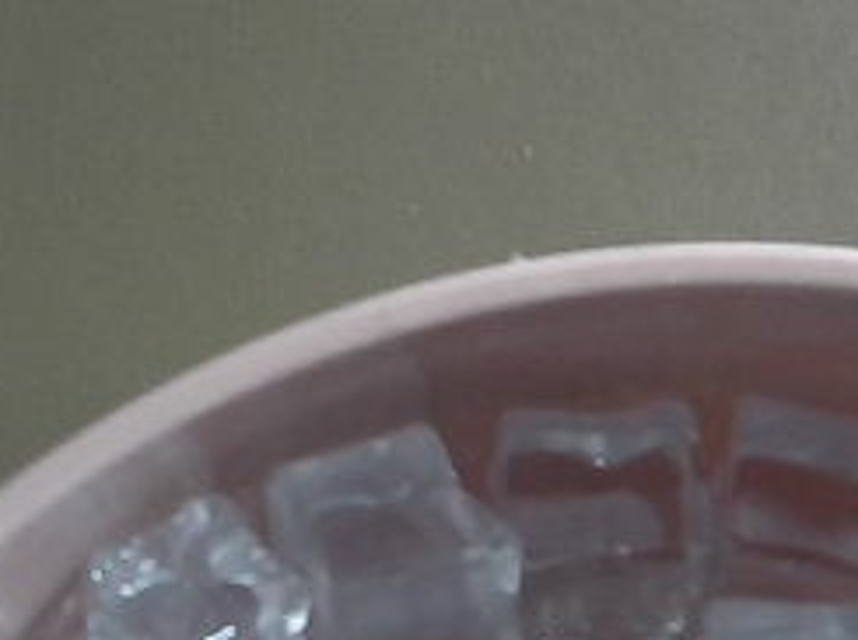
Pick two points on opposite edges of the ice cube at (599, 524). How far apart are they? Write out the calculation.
Actual size ≈ 2.2 cm
Edge pixels: (517, 528), (710, 519)
Size in pixels = √((710 - 517)² + (528 - 519)²) = 193 px
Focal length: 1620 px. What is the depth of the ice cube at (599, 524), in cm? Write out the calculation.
Depth = focal length · actual size / size in pixels = 1620 · 2.2 / 193 = 18.5 cm
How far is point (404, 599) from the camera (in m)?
0.179
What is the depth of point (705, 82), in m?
0.234
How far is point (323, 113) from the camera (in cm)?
23.3
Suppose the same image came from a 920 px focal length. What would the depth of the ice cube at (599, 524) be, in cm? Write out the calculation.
Depth = focal length · actual size / size in pixels = 920 · 2.2 / 193 = 10.5 cm
